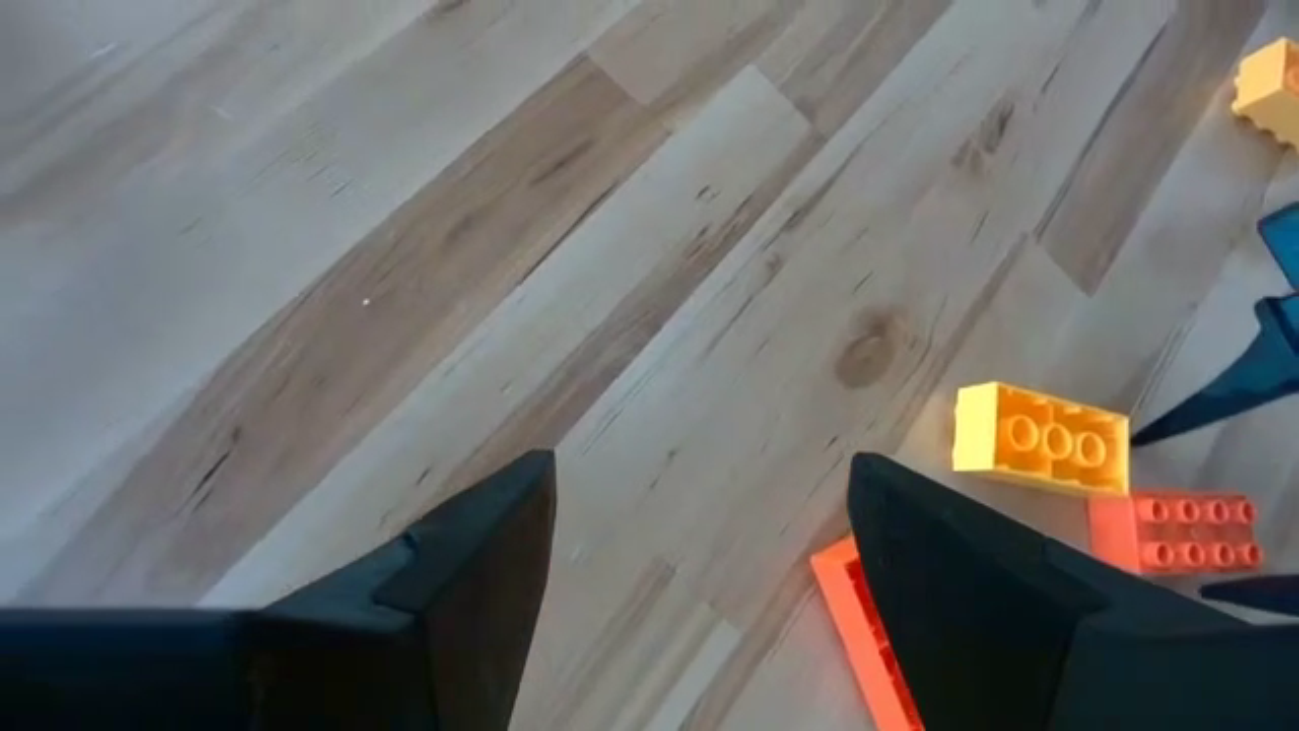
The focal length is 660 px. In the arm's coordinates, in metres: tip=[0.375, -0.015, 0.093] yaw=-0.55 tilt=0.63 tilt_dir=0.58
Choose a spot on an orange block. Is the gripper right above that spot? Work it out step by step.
Orange block: pixel (1161, 530)
Where the gripper would land: (589, 499)
Gap right in the picture ~ 0.217 m
Gap up in the picture ~ -0.012 m
Picture right, in the arm's axes = (cos(yaw), sin(yaw)) = (cos(-0.55), sin(-0.55)) = (0.853, -0.523)
Picture up, in the arm's axes = (-sin(yaw), cos(yaw)) = (0.523, 0.853)
Move = gap right * picture right + gap up * picture up = 0.217 * (0.853, -0.523) + (-0.012) * (0.523, 0.853) = (0.179, -0.124) m
Target = tip + move = (0.375, -0.015) + (0.179, -0.124) = (0.554, -0.139) m
Distance to move = sqrt(0.179**2 + (-0.124)**2) = 0.218 m
Lined up (within 0.02 m)? 0.218 >= 0.02, so no
